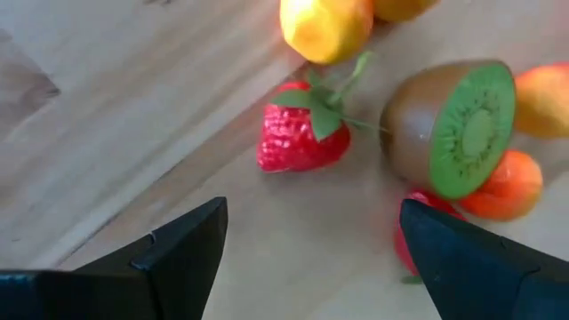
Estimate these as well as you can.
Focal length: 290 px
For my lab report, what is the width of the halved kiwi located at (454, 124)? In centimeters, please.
4.8 cm
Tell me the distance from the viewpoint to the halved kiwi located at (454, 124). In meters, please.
0.089 m
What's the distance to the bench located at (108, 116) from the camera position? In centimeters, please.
10.3 cm
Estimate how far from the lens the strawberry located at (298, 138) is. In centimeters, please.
9.1 cm
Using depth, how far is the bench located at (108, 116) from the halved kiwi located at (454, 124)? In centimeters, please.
11.8 cm
